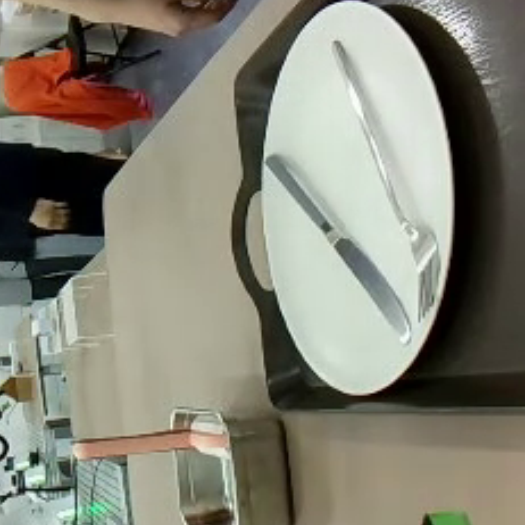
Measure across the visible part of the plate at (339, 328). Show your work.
Actual size ≈ 25.6 cm
Edge pixels: (357, 1), (357, 394)
Apparent size = 394 − 1 = 393 px
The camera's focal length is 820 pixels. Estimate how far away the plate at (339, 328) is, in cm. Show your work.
Distance from the camera = focal length × actual size ÷ apparent size = 820 × 25.6 ÷ 393 = 53.4 cm
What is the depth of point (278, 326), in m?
0.693
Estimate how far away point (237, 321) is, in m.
0.813
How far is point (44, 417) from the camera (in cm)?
440.4
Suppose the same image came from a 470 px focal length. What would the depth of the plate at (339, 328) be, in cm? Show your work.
Distance from the camera = focal length × actual size ÷ apparent size = 470 × 25.6 ÷ 393 = 30.6 cm
